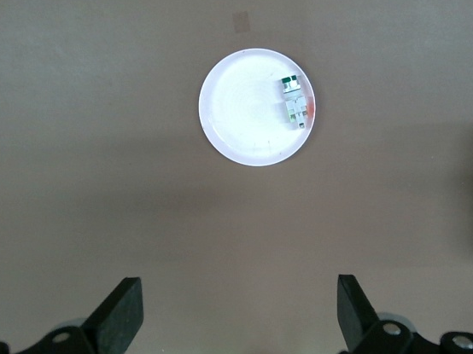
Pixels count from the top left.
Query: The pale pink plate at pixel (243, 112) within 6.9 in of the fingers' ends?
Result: Nope.
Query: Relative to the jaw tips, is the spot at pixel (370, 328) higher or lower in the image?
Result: Lower.
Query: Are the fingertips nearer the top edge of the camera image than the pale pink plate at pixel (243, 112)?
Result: Nope.
